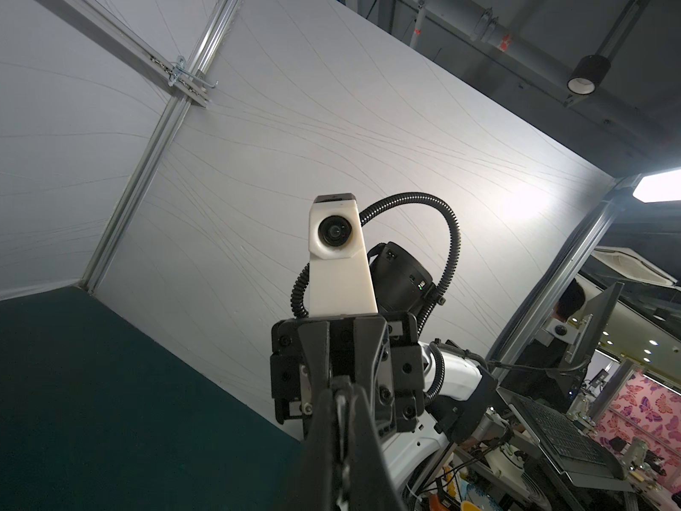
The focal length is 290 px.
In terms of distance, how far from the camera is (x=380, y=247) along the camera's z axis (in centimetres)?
28.1

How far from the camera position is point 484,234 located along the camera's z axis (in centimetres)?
71.5

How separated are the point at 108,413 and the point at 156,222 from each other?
17.50 inches

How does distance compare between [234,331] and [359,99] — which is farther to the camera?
[234,331]

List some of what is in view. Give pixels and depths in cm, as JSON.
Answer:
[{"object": "thin silver key", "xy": [341, 420], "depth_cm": 8.3}]

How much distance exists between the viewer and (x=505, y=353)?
2.348ft

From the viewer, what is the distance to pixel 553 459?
57.8 cm

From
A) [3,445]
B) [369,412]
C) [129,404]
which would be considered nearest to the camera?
[369,412]

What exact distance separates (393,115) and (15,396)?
0.89m

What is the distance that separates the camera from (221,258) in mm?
777

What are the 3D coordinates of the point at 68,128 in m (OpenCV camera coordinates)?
(-0.528, -0.229, 0.539)

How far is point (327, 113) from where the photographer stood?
72.0 centimetres

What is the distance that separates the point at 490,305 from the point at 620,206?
0.35 m

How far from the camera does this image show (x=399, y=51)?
0.69 m

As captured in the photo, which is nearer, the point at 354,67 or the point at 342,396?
the point at 342,396

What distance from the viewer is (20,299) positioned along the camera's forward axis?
2.031ft

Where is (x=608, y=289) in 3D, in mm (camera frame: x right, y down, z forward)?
(527, 63, 572)

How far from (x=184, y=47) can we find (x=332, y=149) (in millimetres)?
415
